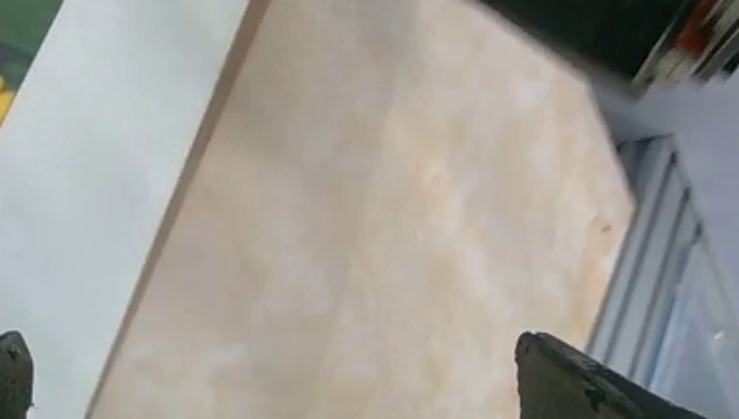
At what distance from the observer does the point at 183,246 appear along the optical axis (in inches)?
8.76

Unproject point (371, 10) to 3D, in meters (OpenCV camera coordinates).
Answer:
(0.000, -0.071, 0.301)

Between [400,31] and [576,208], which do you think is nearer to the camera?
[400,31]

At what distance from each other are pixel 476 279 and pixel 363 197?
0.080 meters

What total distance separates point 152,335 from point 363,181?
0.104 meters

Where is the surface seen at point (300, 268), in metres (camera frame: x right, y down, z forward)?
(-0.022, 0.019, 0.260)

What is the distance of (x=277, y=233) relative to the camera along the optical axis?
25.3 centimetres

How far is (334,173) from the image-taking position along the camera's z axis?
0.912ft

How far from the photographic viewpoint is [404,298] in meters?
0.305

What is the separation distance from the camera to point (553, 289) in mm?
402

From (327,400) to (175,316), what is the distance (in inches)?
2.73

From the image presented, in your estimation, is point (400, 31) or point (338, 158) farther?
point (400, 31)

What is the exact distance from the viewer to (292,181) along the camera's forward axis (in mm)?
260

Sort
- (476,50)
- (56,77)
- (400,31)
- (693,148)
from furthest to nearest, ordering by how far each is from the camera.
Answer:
(693,148)
(476,50)
(400,31)
(56,77)

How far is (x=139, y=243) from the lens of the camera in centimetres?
21.0

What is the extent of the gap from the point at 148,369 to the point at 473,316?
165 millimetres

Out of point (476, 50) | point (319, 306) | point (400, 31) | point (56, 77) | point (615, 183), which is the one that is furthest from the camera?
point (615, 183)

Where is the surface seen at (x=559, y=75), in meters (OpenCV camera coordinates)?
(0.092, -0.065, 0.423)

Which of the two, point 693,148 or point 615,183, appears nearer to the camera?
point 615,183

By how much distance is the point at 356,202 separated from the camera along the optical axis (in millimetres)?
286

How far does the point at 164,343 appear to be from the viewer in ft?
0.703

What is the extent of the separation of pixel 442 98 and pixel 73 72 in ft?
0.559
